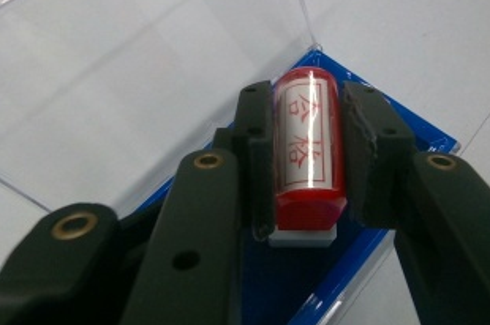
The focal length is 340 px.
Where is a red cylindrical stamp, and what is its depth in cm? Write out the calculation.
Pixel: (309, 152)
Edge pixels: (307, 68), (311, 229)
Size in pixels = √((311 − 307)² + (229 − 68)²) = 161 px
Actual size ≈ 5.1 cm
Depth = focal length × actual size / size in pixels = 340 × 5.1 / 161 = 10.8 cm
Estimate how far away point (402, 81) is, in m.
0.187
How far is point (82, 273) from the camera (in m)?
0.053
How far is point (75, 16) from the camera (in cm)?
21.8
